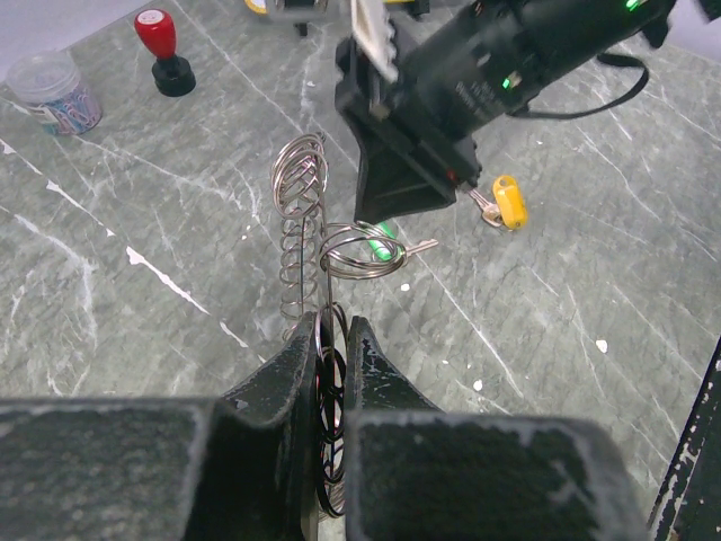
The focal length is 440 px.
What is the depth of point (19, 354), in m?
0.326
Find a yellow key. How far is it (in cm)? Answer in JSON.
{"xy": [509, 200], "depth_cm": 38.3}
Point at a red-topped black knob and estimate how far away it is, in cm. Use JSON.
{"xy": [174, 76], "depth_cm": 45.4}
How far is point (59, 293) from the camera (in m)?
0.351
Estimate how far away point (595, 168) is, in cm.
43.2
